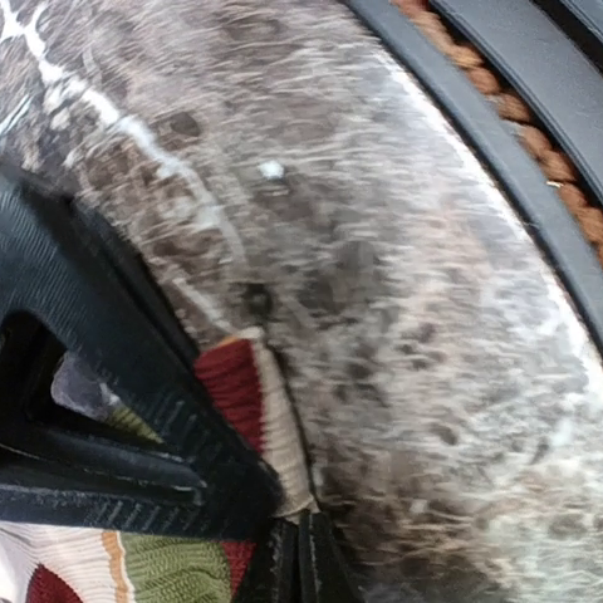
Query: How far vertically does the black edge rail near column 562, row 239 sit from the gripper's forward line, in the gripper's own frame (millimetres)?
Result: up: 67 millimeters
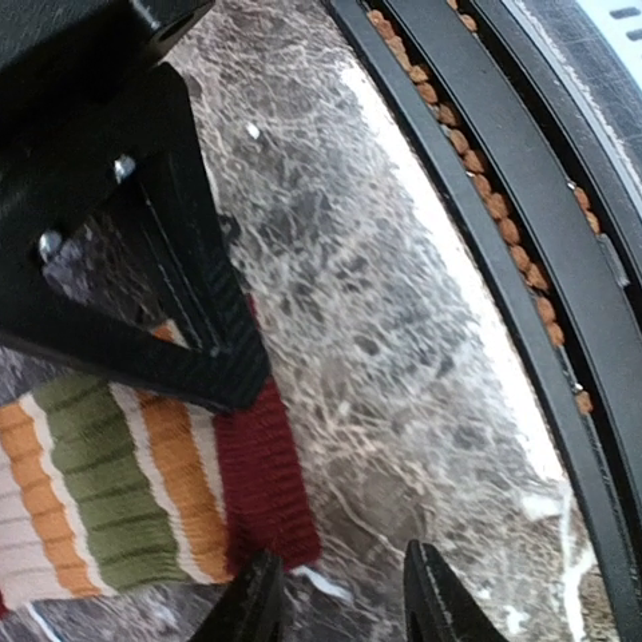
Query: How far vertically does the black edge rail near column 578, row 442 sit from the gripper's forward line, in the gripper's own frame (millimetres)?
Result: up: 5 millimeters
